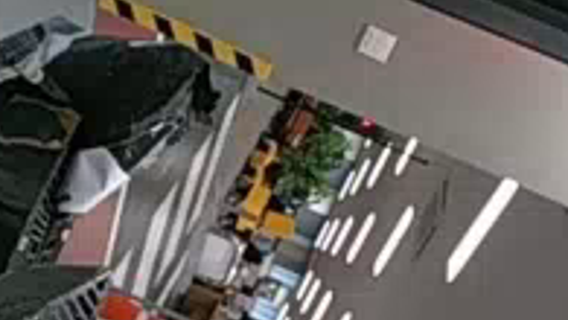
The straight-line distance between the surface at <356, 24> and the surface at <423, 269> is 4.00 m.
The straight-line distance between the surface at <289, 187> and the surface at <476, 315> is 6.03 m.
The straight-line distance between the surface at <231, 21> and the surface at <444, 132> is 0.94 m.
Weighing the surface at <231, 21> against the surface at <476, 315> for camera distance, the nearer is the surface at <231, 21>.
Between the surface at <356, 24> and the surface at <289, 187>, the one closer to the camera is the surface at <356, 24>.
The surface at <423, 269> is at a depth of 5.86 m.
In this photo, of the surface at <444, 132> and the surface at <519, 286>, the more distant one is the surface at <519, 286>.
